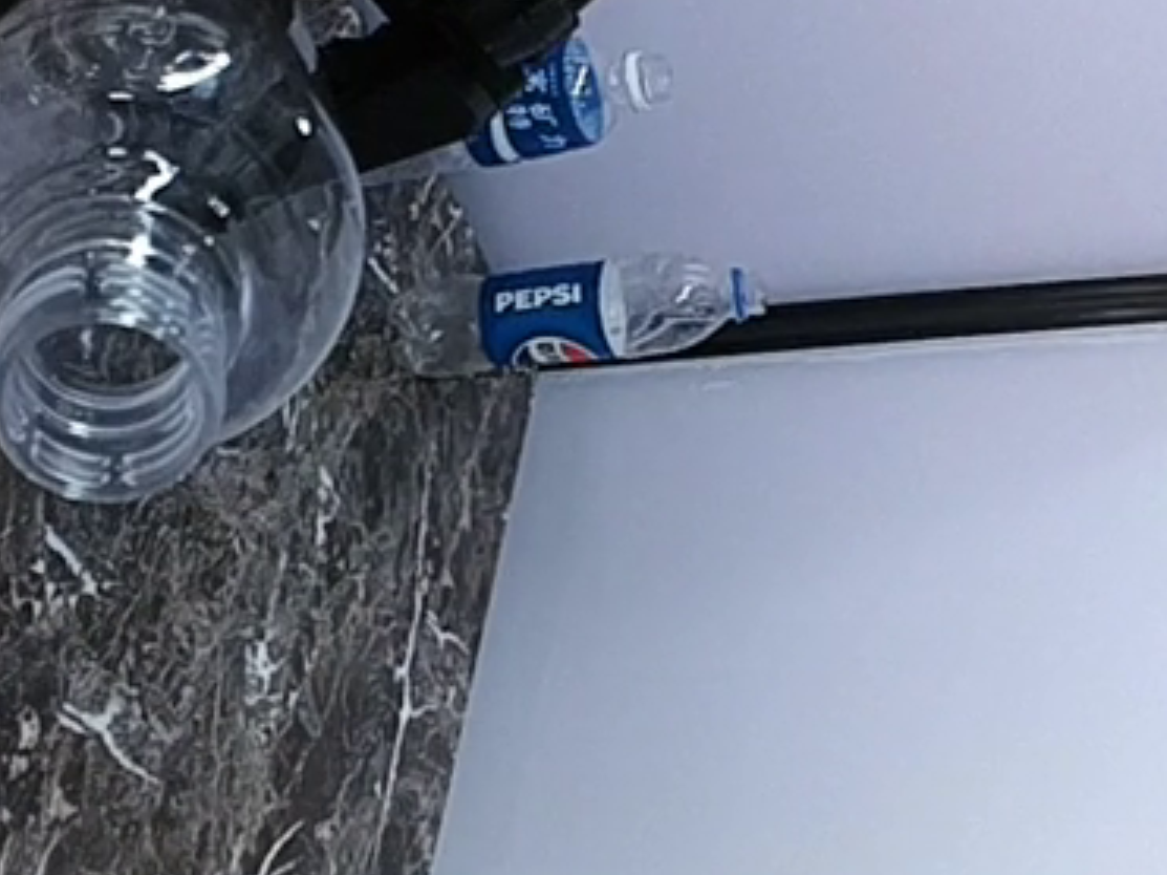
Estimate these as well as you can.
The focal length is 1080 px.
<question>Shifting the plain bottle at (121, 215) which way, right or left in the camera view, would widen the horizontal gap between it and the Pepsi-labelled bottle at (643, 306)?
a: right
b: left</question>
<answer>b</answer>
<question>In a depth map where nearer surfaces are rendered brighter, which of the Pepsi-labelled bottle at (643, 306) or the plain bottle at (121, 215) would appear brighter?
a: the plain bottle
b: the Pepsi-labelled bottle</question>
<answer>a</answer>
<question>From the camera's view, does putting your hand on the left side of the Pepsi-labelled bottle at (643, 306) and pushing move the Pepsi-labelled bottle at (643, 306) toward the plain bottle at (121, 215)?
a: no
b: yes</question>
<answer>a</answer>
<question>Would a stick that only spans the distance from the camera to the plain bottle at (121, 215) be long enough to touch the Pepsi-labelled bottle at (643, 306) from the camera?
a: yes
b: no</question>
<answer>b</answer>
